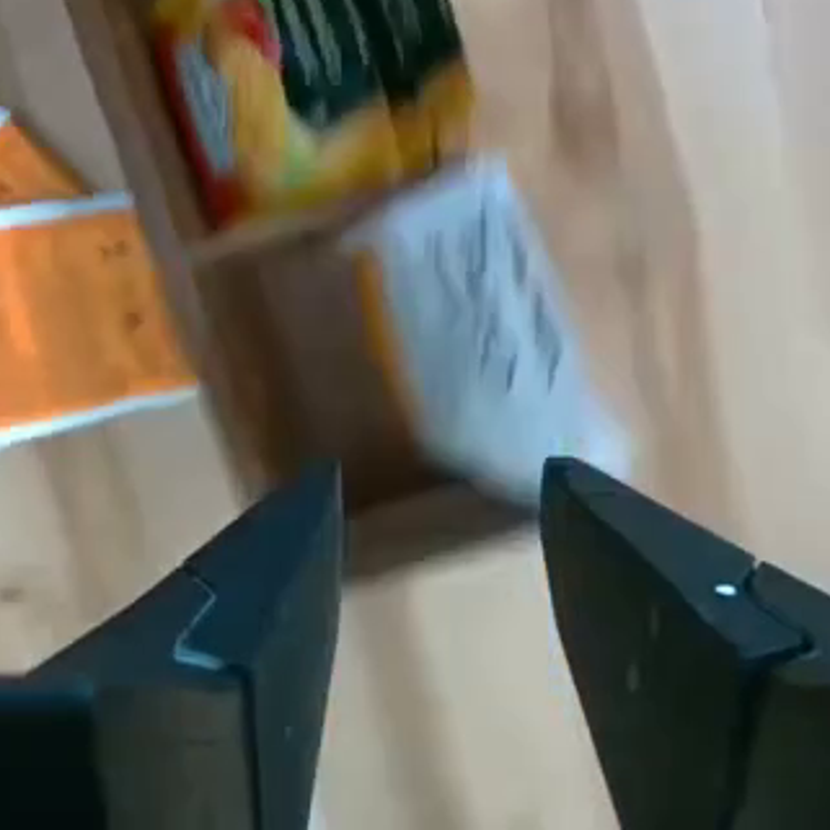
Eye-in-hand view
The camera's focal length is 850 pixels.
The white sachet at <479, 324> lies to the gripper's right.
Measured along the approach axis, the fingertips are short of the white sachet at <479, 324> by 70mm.
